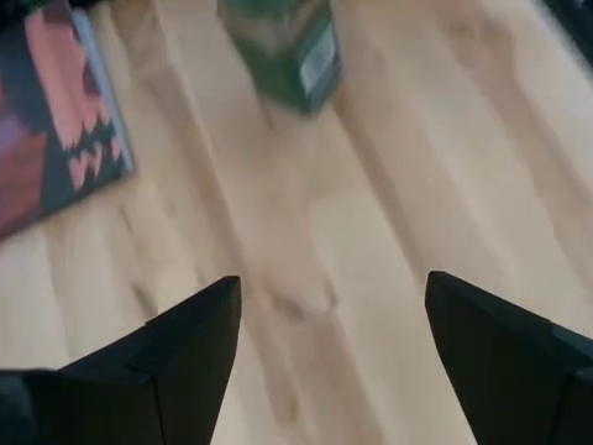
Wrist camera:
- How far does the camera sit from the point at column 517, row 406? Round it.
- around 7 cm
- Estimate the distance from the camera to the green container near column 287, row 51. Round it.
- around 20 cm
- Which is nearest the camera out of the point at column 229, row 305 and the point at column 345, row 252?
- the point at column 229, row 305
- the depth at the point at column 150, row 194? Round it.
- around 27 cm
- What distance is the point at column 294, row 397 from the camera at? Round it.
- around 22 cm
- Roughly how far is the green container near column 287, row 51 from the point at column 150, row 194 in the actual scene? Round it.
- around 14 cm
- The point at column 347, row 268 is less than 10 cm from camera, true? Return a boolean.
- false
